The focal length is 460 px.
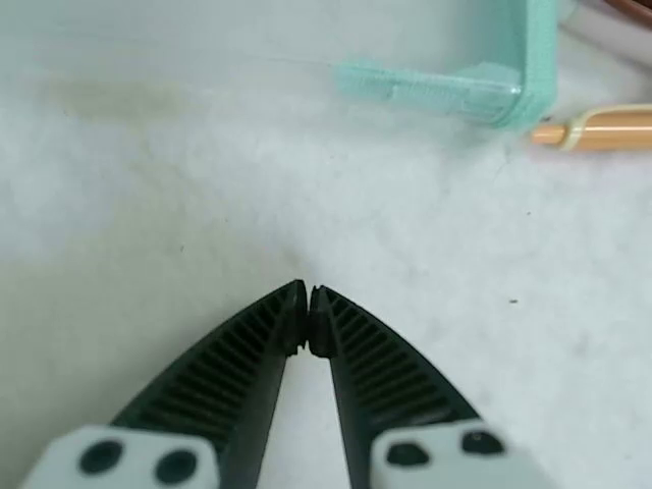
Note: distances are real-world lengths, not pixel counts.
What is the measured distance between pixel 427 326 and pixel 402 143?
0.075m

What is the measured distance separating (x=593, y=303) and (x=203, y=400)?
0.543ft

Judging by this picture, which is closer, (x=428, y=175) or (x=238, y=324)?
(x=238, y=324)

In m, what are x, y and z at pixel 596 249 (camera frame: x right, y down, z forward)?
(0.114, 0.005, 0.191)

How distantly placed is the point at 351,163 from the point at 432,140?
0.035 metres

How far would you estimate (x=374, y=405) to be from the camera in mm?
90

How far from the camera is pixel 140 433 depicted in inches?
3.14

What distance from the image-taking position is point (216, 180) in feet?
0.600

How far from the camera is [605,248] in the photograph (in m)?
0.192

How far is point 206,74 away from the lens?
186 mm

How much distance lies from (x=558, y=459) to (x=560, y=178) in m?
0.113

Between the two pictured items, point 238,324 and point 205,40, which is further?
point 205,40

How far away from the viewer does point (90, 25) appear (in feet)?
0.604

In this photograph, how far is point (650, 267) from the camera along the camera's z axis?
0.192 m

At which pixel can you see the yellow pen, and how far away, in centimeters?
(601, 126), 17.6 centimeters

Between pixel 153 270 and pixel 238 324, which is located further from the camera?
pixel 153 270

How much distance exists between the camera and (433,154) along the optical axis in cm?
19.0

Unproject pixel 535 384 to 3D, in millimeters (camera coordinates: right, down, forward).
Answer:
(85, 58, 185)
